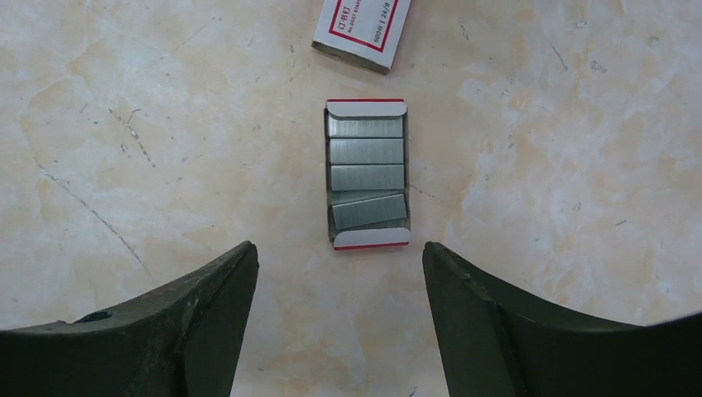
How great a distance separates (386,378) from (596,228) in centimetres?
14.8

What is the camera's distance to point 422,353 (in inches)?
7.72

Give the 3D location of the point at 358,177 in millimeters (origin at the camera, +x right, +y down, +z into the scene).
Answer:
(4, -11, 173)

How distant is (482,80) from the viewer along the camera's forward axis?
0.189m

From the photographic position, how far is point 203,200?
0.566ft

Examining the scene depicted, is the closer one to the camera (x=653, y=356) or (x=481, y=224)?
(x=653, y=356)

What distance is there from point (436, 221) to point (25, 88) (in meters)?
0.203

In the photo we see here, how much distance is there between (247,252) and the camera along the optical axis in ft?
0.441

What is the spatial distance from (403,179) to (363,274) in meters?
0.053

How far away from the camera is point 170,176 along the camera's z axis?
0.169m

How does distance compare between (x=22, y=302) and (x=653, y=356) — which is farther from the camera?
(x=22, y=302)

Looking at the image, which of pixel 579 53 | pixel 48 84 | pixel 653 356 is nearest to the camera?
pixel 653 356

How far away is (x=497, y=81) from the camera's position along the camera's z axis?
19.0 centimetres

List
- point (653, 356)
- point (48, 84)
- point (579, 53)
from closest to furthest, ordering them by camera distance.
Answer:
point (653, 356)
point (48, 84)
point (579, 53)

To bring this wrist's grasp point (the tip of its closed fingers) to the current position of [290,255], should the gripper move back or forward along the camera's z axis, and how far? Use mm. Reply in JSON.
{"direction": "forward", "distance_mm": 32}

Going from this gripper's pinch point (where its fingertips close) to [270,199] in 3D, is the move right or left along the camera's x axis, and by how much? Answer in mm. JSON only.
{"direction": "left", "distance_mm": 36}

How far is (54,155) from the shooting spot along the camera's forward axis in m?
0.161

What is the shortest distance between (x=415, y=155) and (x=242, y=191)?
9.0cm

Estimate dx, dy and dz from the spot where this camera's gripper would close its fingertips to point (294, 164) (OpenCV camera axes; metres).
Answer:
(-0.024, -0.039, 0.029)

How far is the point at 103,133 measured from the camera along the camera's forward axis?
164 mm

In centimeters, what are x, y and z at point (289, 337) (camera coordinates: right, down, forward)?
(-3.2, 7.1, 18.4)

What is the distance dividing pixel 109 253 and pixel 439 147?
0.170m

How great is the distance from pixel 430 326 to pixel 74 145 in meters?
0.198

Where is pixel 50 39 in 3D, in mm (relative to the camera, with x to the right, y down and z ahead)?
(-134, -72, 157)

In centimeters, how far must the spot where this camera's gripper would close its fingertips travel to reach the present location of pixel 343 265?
3.9

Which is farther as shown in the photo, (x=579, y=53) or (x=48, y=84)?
(x=579, y=53)

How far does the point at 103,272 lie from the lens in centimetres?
16.8
